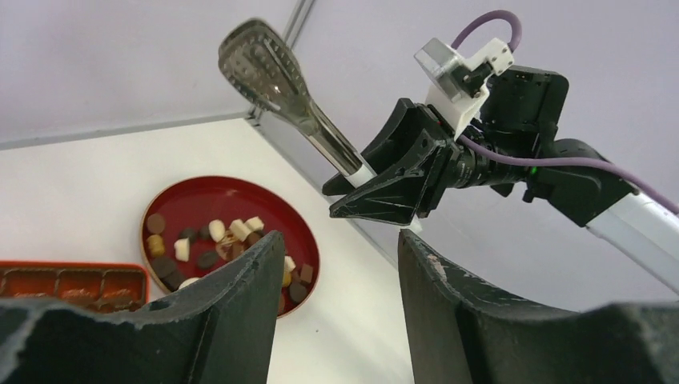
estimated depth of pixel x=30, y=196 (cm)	48.0
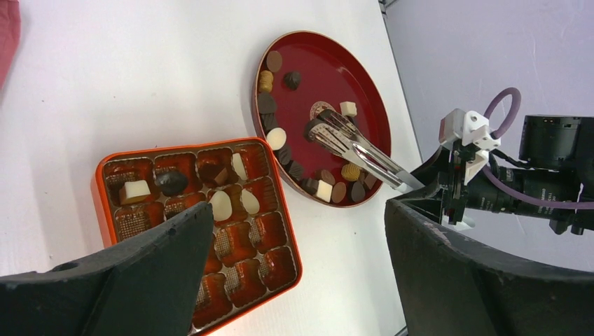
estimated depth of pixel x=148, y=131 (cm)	34.0
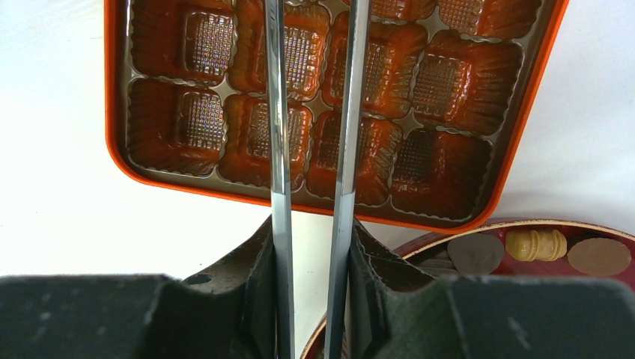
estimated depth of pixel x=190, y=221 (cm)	21.6
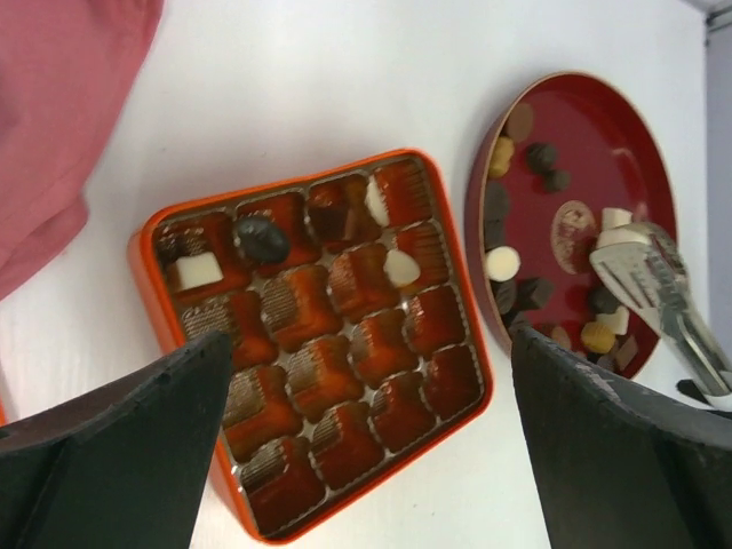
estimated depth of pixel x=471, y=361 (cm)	33.7
